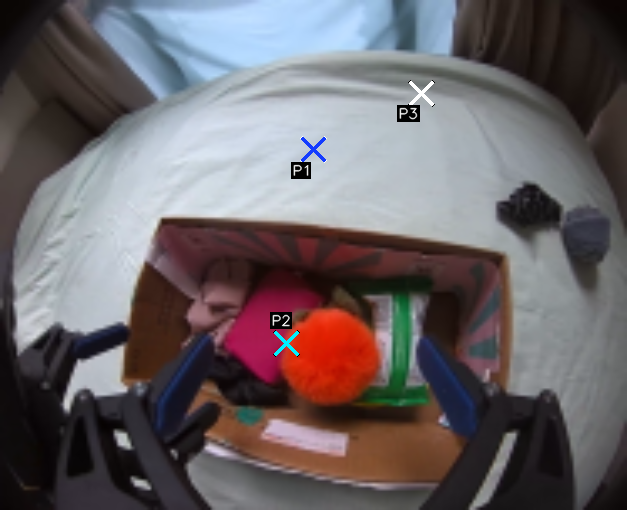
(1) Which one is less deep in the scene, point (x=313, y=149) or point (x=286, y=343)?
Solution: point (x=286, y=343)
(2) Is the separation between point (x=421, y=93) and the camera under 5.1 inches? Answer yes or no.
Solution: no
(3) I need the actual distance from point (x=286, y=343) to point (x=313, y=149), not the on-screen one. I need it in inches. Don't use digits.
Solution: eleven inches
